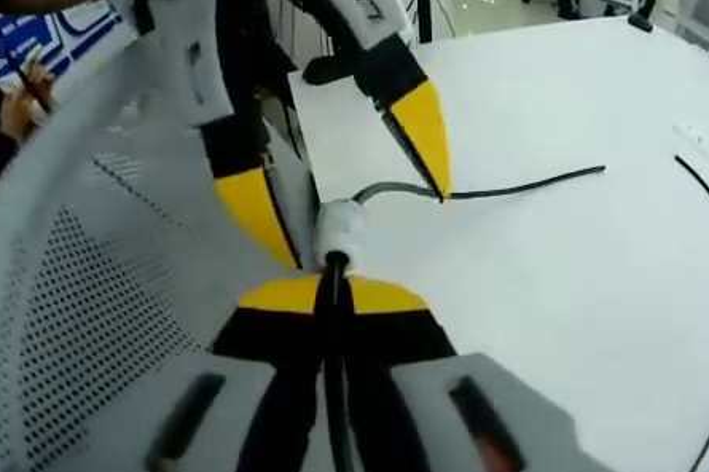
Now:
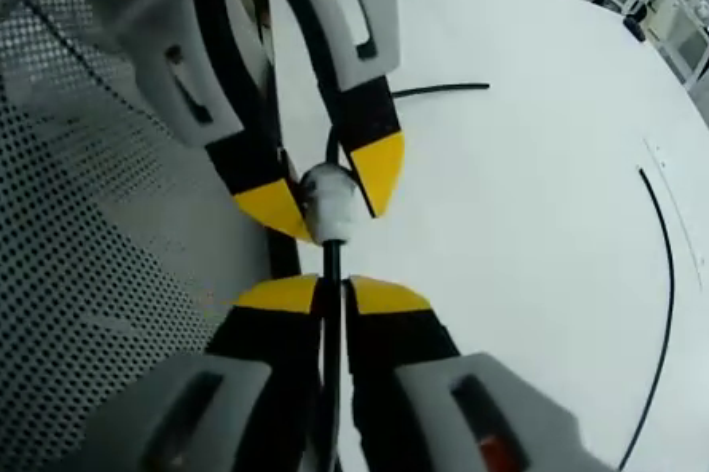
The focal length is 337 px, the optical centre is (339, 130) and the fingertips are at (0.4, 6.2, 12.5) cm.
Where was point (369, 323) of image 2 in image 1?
[365, 323]
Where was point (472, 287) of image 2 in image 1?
[515, 325]
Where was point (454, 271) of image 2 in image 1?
[496, 315]
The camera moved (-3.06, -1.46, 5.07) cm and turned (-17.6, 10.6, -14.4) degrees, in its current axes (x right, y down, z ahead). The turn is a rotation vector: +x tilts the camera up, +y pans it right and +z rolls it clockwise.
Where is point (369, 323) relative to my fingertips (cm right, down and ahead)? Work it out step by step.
Match in image 1: (365, 323)
Lens distortion: large, but it mostly cancels out here
Corrected for the turn = (365, 323) rotated by (17.6, -10.6, 14.4) degrees = (271, 198)
Disparity in y = 198 − 323 = -125 px
Pixels from centre = 198 − 130 = 68 px
Depth = (focal length × move down − pixels from centre × move ahead) / disparity = (337 × (-1.46) − 68 × 5.07) / (-125) = (-492.02 − 344.76) / (-125) = -836.78 / (-125) = 6.7 cm
Right of the camera ≈ 0.7 cm
Down from the camera ≈ 4.4 cm
From the fingertips = (right, down, depth) − fingertips = (0.7, 4.4, 6.7) − (0.4, 6.2, 12.5) = (0.3, -1.8, -5.8) cm
Between the fingers? no
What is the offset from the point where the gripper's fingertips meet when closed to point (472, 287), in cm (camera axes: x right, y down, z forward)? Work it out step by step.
Match in image 1: (515, 325)
Lens distortion: too large to triangulate
Depth by eye ≈ 22.1 cm
Right of the camera ≈ 10.0 cm
Down from the camera ≈ 11.9 cm
From the fingertips = (right, down, depth) − fingertips = (10.0, 11.9, 22.1) − (0.4, 6.2, 12.5) = (9.6, 5.7, 9.6) cm
Between the fingers? no
